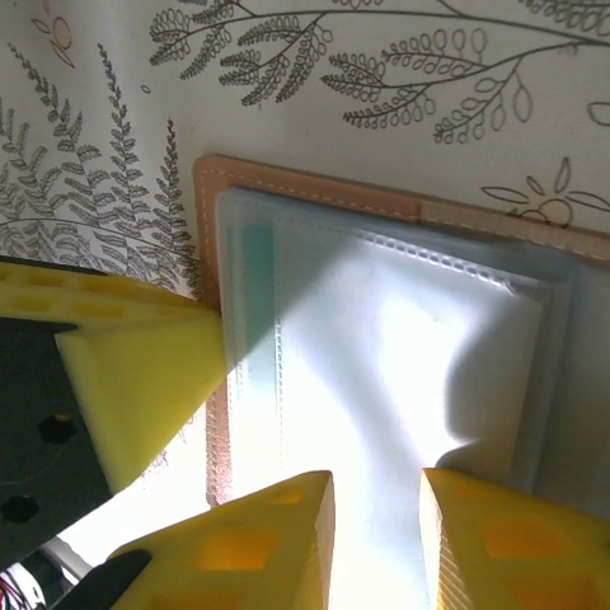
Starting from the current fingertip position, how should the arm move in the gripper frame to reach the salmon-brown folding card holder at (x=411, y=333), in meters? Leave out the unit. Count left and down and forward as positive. [-0.006, -0.027, 0.012]
